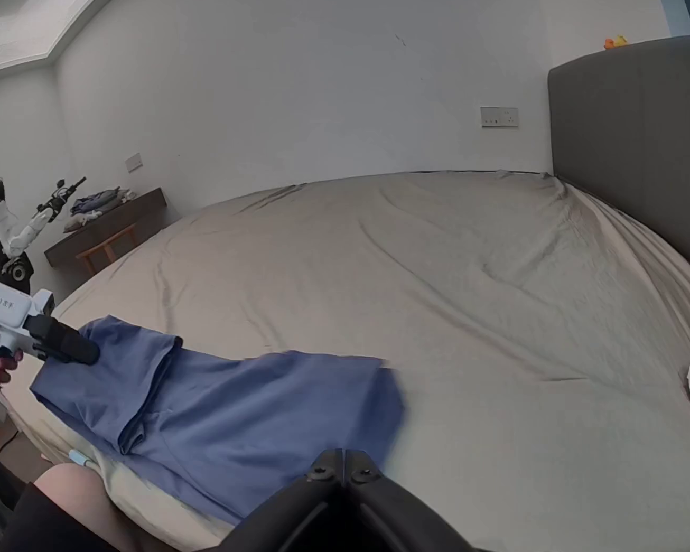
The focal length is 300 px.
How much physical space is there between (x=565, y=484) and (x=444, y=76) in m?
1.466

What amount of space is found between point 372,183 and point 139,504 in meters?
1.254

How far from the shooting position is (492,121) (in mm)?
1161

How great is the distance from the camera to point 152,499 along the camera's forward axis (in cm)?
19.3

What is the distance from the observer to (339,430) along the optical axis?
23.6 cm

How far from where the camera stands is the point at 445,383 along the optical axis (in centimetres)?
27.2

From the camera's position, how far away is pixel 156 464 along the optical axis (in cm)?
23.5

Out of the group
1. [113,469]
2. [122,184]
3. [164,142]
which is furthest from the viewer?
[122,184]

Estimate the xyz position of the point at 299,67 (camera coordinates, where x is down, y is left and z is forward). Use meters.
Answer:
(-1.025, 0.215, 1.243)

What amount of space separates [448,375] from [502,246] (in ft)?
1.137

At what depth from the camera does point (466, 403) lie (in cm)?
24.4

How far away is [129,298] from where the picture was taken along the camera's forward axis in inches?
26.80

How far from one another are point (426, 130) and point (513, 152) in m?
0.412

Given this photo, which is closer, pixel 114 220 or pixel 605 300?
pixel 605 300

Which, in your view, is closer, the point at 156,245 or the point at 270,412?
the point at 270,412

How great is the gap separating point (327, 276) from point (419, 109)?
3.633 ft

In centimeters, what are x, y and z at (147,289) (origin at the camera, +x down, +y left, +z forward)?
(1.8, 52.8, 69.5)

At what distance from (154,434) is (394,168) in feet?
4.609

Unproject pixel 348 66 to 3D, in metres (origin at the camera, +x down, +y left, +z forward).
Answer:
(-0.986, -0.018, 1.200)

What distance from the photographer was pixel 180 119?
1.475 metres

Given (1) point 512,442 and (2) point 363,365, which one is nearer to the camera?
(1) point 512,442

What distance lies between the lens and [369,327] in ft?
1.229

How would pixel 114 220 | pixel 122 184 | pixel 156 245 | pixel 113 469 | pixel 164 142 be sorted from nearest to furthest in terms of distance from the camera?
pixel 113 469 < pixel 156 245 < pixel 114 220 < pixel 164 142 < pixel 122 184
